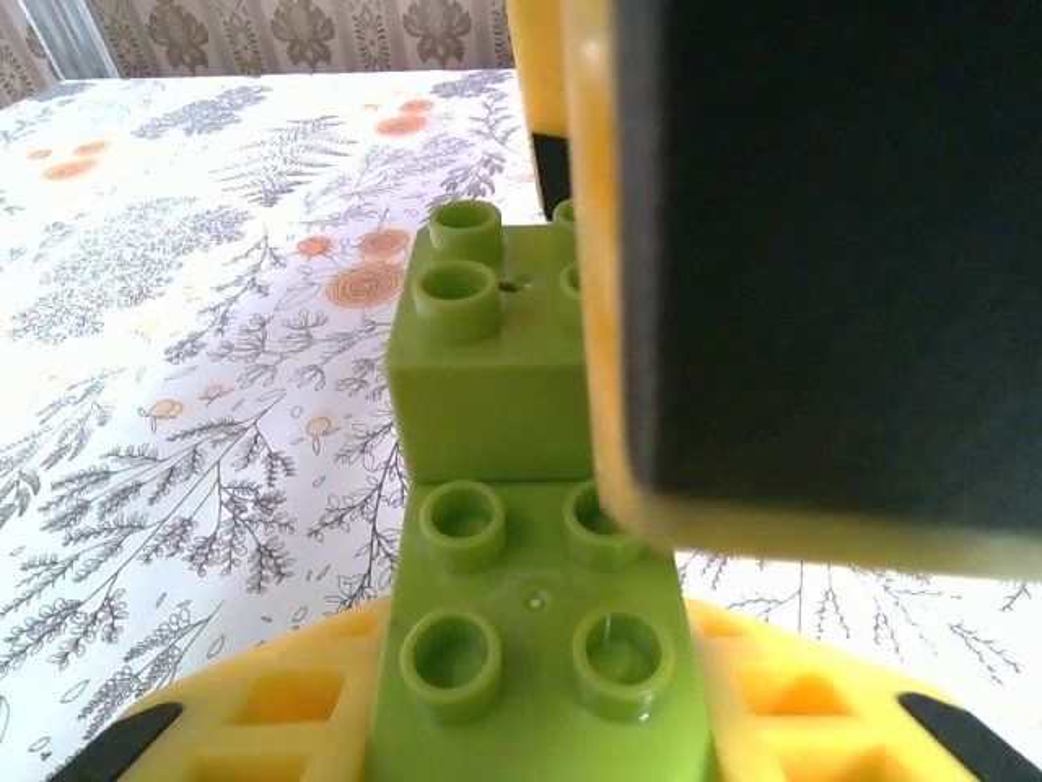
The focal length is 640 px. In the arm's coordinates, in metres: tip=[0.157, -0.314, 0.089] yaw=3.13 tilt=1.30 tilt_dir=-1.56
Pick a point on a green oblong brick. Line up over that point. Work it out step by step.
Green oblong brick: at (538, 619)
Spot straight below the gripper: (538, 624)
Gap right in the picture ≈ 0.002 m
Gap up in the picture ≈ -0.015 m
Picture right, in the arm's axes = (cos(yaw), sin(yaw)) = (cos(3.13), sin(3.13)) = (-1.000, 0.012)
Picture up, in the arm's axes = (-sin(yaw), cos(yaw)) = (-0.012, -1.000)
Move = gap right × picture right + gap up × picture up = 0.002 × (-1.000, 0.012) + (-0.015) × (-0.012, -1.000) = (-0.002, 0.015) m
Goal = tip + move = (0.157, -0.314) + (-0.002, 0.015) = (0.155, -0.299) m
Distance to move = √((-0.002)² + 0.015²) = 0.015 m
Lined up before the move (within 0.02 m)? 0.015 < 0.02, so yes
